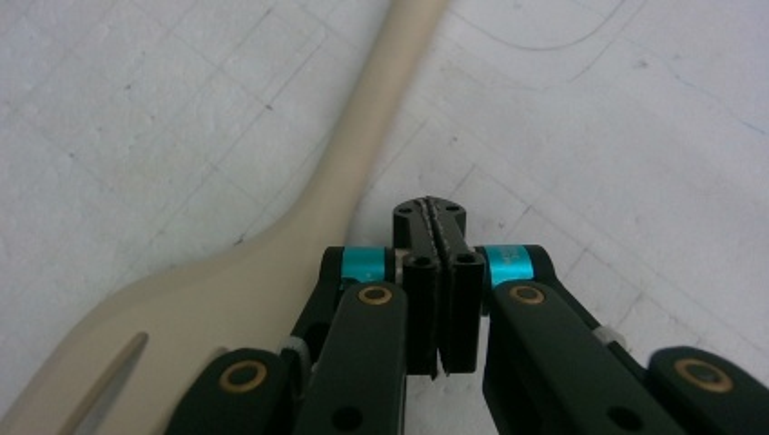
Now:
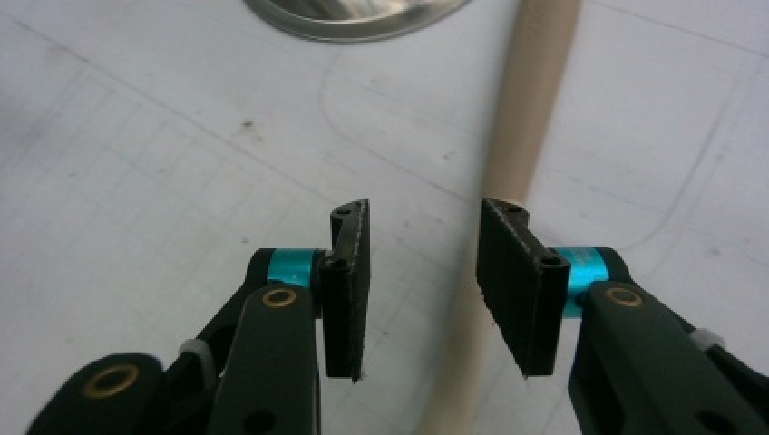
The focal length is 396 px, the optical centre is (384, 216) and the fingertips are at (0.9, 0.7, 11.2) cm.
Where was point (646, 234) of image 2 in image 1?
[580, 37]
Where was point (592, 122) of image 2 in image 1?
out of view
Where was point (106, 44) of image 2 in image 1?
out of view
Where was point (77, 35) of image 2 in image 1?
out of view
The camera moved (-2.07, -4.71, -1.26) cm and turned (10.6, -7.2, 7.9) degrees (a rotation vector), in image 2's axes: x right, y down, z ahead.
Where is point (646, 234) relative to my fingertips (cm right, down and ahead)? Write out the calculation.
Same point in image 1: (580, 37)
Lens distortion: small
Without the rotation = (580, 37) rotated by (-10.6, 7.2, -7.9) degrees = (607, 83)
Disparity in y = 83 − 234 = -151 px
Pixels from centre = 83 − 216 = -133 px
Depth = (focal length × move down − pixels from centre × move ahead) ÷ disparity = (396 × (-4.71) − (-133) × (-1.26)) ÷ (-151) = (-1865.16 − 167.58) ÷ (-151) = -2032.74 ÷ (-151) = 13.5 cm
Right of the camera = (x − centre x) × depth ÷ focal length = (646 − 384) × 13.5 ÷ 396 = 8.9 cm
Down from the camera = (y − centre y) × depth ÷ focal length = (234 − 216) × 13.5 ÷ 396 = 0.6 cm
Offset = (right, down, depth) − fingertips = (8.9, 0.6, 13.5) − (0.9, 0.7, 11.2) = (8.0, -0.1, 2.3) cm
Between the fingers? no
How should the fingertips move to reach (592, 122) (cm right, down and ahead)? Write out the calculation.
Same point in image 1: out of view, so can't triangulate
Depth ≈ 14.6 cm
Right of the camera = (x − centre x) × depth ÷ focal length = (592 − 384) × 14.6 ÷ 396 = 7.7 cm
Down from the camera = (y − centre y) × depth ÷ focal length = (122 − 216) × 14.6 ÷ 396 = -3.5 cm
Offset = (right, down, depth) − fingertips = (7.7, -3.5, 14.6) − (0.9, 0.7, 11.2) = (6.8, -4.2, 3.4) cm
Between the fingers? no
